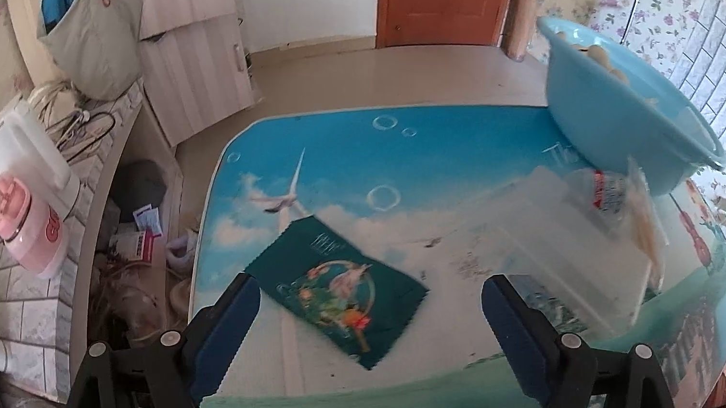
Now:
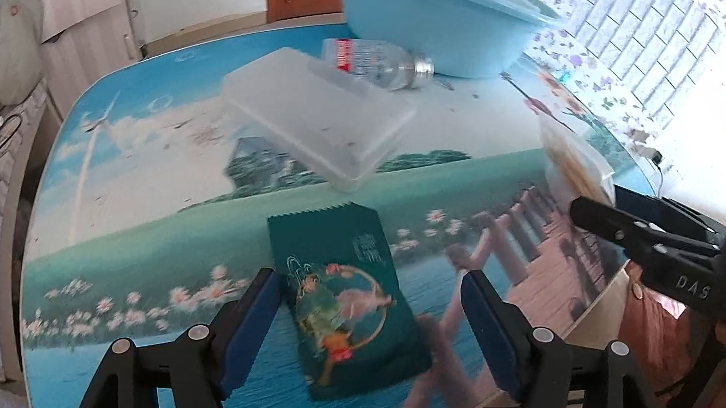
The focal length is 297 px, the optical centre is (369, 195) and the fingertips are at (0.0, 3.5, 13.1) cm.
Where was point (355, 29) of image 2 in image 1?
[562, 128]
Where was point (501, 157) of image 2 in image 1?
[673, 288]
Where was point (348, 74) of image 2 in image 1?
[599, 211]
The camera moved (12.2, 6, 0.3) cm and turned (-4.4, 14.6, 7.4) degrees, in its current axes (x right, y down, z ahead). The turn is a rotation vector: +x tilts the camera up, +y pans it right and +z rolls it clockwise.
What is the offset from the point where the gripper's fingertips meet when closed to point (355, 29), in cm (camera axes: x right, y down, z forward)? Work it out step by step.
In image 1: (562, 128)
Lens distortion: too large to triangulate
Estimated depth ≈ 25.3 cm
Right of the camera ≈ -1.4 cm
Down from the camera ≈ -15.9 cm
From the fingertips = (right, down, depth) - fingertips = (-1.4, -15.9, 25.3) - (0.0, 3.5, 13.1) = (-1.4, -19.4, 12.2) cm
If I closed now, would that point be between the fingertips? no
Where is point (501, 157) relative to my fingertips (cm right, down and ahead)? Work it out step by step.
In image 1: (673, 288)
Lens distortion: too large to triangulate
Estimated depth ≈ 19.4 cm
Right of the camera ≈ 9.3 cm
Down from the camera ≈ -2.7 cm
From the fingertips = (right, down, depth) - fingertips = (9.3, -2.7, 19.4) - (0.0, 3.5, 13.1) = (9.3, -6.2, 6.3) cm
If I closed now, would that point be between the fingertips? no
